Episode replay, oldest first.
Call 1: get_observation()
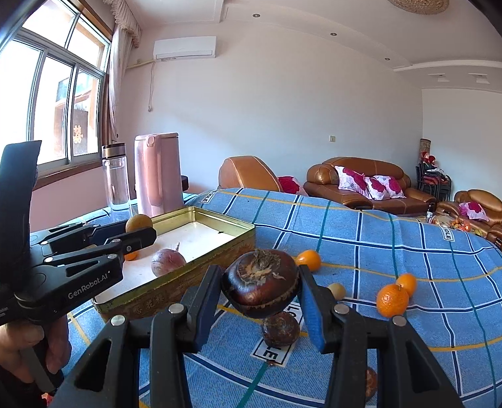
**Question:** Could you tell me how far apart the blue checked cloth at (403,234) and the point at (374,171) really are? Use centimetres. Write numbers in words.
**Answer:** Two hundred eighty-four centimetres

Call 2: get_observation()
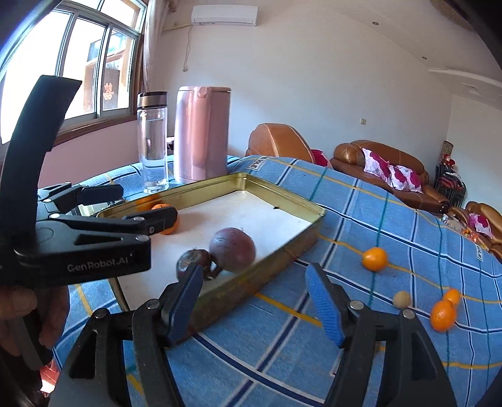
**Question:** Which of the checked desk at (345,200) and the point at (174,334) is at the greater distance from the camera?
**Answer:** The checked desk at (345,200)

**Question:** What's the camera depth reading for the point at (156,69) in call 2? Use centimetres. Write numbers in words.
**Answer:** One hundred sixty-nine centimetres

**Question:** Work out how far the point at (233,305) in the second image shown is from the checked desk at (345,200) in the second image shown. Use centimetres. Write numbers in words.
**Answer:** Thirty centimetres

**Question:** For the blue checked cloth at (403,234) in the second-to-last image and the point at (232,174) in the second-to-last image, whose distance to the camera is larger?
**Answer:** The point at (232,174) in the second-to-last image

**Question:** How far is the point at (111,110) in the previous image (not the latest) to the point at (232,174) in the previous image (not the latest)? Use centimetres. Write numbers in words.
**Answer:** One hundred sixty-four centimetres

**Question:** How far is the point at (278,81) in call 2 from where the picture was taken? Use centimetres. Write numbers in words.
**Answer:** One hundred ninety-seven centimetres

